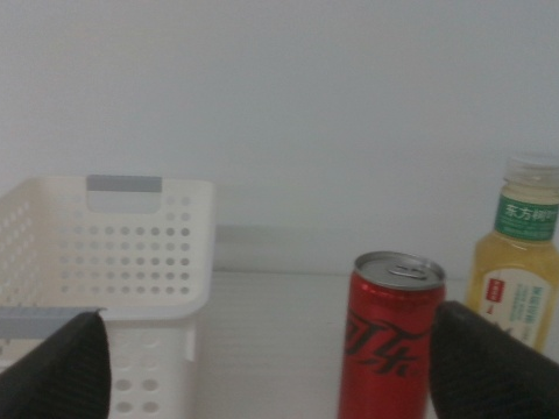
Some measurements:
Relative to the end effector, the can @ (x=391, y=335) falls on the right.
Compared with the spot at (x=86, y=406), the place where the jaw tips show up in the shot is higher.
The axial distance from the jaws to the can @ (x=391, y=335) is 157 millimeters.
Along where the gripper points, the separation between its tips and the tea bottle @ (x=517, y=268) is 232 millimeters.
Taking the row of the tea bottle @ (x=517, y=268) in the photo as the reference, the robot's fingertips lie below it.
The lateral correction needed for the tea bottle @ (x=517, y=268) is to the right.
